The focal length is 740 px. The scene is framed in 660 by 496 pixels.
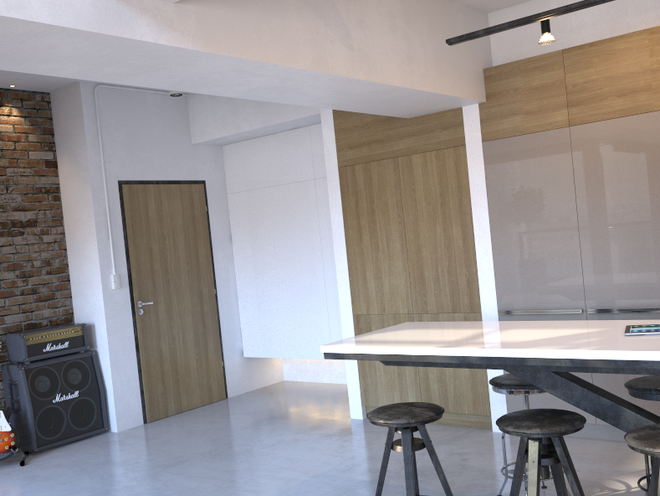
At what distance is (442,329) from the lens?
3.91m

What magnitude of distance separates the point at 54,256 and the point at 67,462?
1.85m

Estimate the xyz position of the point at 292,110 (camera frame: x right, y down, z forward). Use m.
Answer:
(-0.32, -1.16, 6.27)

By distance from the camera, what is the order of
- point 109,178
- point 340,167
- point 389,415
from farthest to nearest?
point 109,178 > point 340,167 > point 389,415

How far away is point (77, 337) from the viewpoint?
6153 millimetres

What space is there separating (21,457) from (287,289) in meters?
2.67

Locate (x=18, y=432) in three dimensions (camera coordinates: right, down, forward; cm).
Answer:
(-246, 146, 581)

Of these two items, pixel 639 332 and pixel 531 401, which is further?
pixel 531 401

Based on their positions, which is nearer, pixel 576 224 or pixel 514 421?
pixel 514 421

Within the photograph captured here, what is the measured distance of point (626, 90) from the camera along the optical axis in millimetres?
4448

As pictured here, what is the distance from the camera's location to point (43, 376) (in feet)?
19.3

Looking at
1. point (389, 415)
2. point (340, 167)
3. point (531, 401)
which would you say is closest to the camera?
point (389, 415)

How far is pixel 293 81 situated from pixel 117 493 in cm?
274

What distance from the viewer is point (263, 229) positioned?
23.3 ft

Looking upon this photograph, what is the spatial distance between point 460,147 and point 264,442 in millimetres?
2547

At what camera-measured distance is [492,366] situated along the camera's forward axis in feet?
11.7

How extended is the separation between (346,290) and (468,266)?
3.59ft

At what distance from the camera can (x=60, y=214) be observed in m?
6.45

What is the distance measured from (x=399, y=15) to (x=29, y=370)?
3.91 m

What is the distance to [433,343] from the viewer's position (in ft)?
11.3

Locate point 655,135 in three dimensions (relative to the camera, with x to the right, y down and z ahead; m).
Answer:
(1.90, -0.66, 4.37)

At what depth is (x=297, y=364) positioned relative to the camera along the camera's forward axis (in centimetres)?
772
